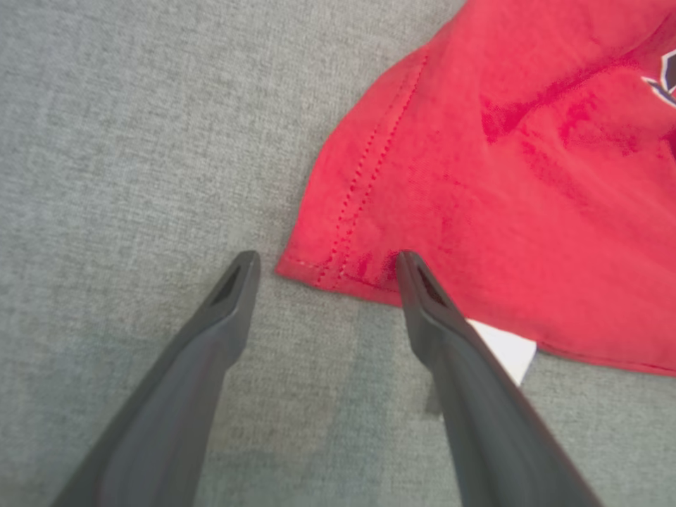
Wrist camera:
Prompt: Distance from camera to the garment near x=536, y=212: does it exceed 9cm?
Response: yes

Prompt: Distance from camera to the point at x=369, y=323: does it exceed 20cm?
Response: no

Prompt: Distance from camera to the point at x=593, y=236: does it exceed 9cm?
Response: yes

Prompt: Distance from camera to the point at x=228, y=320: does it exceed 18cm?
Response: no

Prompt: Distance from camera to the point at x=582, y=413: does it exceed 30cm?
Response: no

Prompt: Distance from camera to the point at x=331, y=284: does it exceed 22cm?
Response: no

